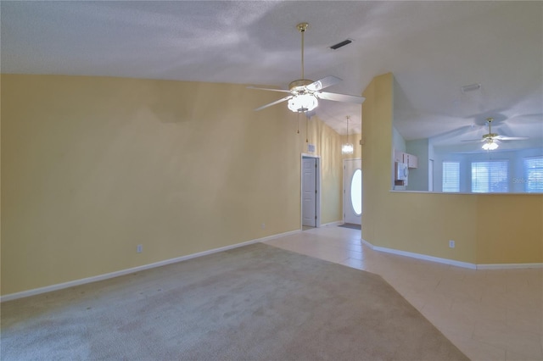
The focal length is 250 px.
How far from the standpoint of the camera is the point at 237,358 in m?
1.92

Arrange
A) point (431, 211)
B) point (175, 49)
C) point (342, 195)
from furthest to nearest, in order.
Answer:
point (342, 195)
point (431, 211)
point (175, 49)

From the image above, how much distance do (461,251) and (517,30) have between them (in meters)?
3.09

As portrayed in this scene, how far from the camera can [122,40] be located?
100 inches

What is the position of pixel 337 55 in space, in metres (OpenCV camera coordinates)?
(1.00, -1.91, 3.81)

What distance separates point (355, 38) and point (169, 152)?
3237mm

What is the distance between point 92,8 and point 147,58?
3.59ft

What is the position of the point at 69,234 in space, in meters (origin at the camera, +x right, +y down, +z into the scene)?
(-2.63, 0.70, 3.25)

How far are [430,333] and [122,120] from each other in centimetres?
443

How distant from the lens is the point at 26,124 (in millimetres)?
2973

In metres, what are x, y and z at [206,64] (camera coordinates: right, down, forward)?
(-0.94, -1.68, 3.63)

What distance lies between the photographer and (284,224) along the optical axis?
612 cm

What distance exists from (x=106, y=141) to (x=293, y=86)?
2703 mm

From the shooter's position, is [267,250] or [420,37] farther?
[267,250]

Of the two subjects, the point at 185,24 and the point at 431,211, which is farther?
the point at 431,211

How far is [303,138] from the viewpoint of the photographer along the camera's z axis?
6.56 metres

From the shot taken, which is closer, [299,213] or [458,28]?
[458,28]

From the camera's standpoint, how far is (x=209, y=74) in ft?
13.5

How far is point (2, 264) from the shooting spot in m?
2.86

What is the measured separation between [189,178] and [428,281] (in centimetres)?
392

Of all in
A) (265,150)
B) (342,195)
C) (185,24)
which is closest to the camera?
(185,24)

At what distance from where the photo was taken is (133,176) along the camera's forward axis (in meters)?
3.75

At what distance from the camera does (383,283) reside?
329 centimetres
